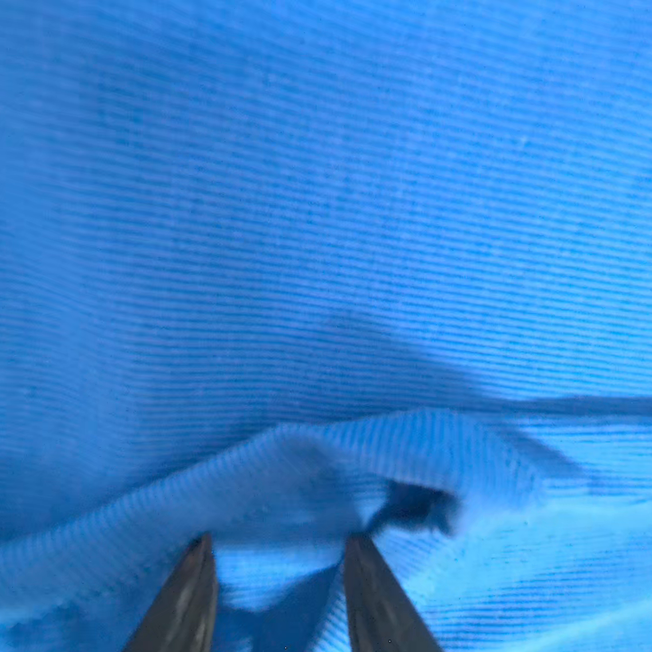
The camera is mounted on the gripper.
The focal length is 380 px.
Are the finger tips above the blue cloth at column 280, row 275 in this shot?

No.

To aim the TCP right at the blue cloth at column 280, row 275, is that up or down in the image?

Up.

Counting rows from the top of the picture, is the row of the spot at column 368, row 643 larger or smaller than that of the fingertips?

Larger.

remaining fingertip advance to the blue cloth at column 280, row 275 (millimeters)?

Approximately 11 mm.

